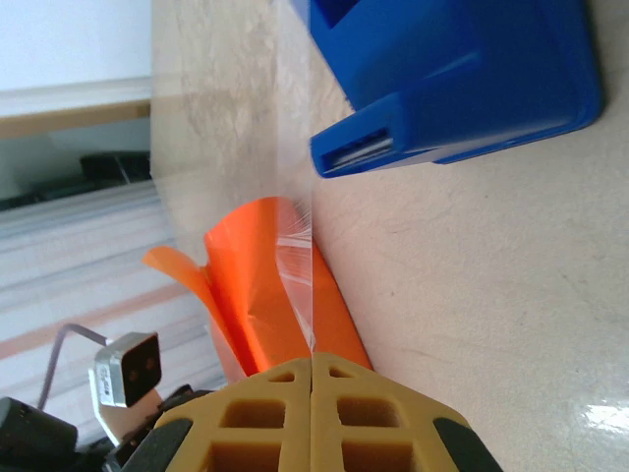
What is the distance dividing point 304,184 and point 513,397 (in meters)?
0.175

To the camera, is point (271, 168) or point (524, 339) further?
point (271, 168)

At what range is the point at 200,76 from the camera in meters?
0.396

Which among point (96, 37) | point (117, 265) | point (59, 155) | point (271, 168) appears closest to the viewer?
point (271, 168)

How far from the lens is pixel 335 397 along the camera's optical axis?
0.231 feet

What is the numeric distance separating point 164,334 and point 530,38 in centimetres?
88.5

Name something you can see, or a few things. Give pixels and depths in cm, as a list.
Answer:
- paper (266,276): 24.6 cm
- dispenser (462,80): 8.7 cm

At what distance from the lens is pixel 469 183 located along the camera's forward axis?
154 millimetres

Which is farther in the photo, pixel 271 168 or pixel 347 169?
pixel 271 168

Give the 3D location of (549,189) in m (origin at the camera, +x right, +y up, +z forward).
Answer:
(0.079, 0.015, 0.127)

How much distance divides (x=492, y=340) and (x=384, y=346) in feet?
0.288

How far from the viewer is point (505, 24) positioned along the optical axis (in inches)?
3.57

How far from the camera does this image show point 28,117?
2.038 ft

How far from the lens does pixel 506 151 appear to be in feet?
0.447

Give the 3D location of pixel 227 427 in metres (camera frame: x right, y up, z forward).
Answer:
(-0.015, -0.033, 0.066)

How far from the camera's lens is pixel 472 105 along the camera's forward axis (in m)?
0.089

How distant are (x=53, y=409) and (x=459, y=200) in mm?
876

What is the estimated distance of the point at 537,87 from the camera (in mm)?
95
